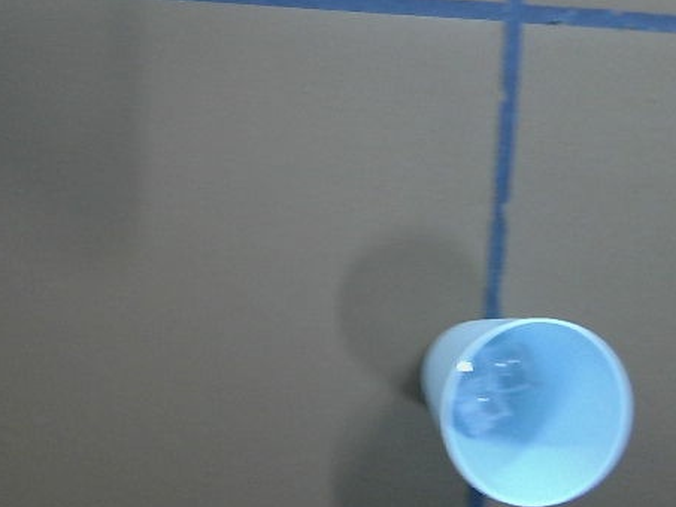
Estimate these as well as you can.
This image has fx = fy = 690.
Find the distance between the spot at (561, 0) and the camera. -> Depth: 37 cm.
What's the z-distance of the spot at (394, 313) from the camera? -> It's about 37 cm away.
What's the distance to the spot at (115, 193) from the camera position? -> About 35 cm.
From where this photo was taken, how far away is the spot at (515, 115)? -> 37 cm, roughly.
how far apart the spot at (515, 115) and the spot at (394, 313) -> Approximately 12 cm.
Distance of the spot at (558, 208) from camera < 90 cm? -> yes
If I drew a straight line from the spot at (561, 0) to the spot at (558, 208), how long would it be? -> 11 cm
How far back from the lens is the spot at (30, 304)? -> Approximately 34 cm.
